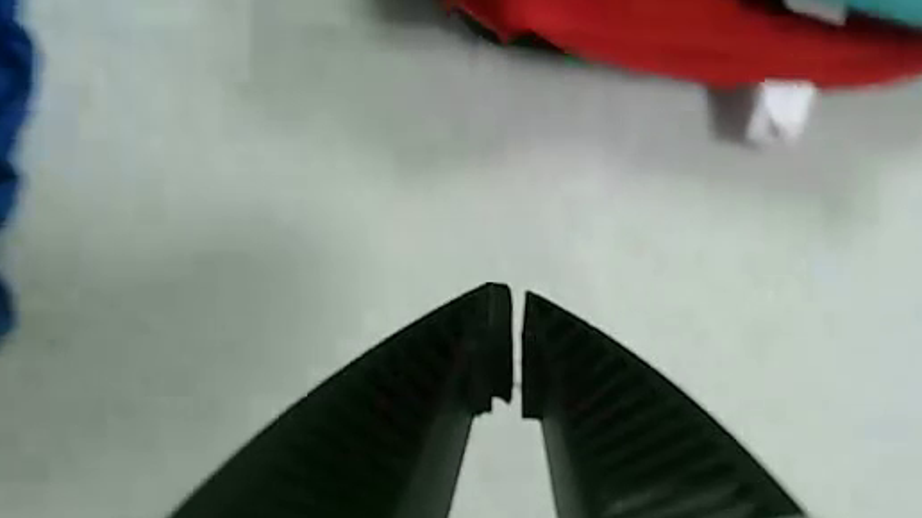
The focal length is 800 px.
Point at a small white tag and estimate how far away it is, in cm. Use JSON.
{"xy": [779, 111], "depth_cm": 20.2}
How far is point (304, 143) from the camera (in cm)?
18.5
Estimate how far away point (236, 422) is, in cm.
17.1
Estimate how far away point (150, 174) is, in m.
0.177
